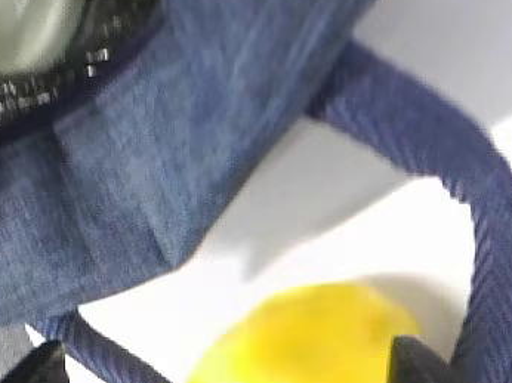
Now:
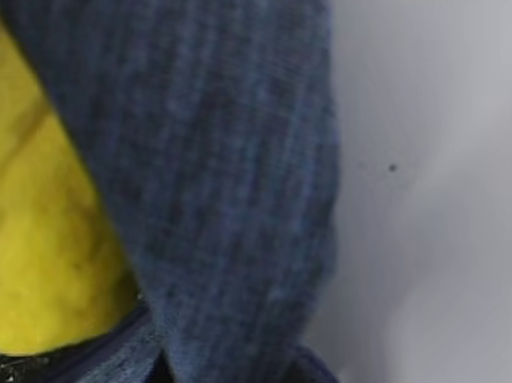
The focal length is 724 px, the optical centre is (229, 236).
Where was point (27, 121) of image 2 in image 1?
out of view
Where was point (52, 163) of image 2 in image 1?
out of view
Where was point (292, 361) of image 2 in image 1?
on the gripper
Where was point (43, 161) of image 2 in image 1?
out of view
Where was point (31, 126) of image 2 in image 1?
out of view
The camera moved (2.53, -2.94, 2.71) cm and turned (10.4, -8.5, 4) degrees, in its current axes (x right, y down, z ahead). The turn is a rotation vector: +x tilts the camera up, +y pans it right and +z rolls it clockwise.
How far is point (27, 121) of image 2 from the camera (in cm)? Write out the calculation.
Match in image 1: out of view, so can't triangulate
Depth by eye ~ 11.2 cm
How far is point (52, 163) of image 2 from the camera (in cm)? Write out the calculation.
Match in image 1: out of view, so can't triangulate
Depth by eye ~ 11.2 cm
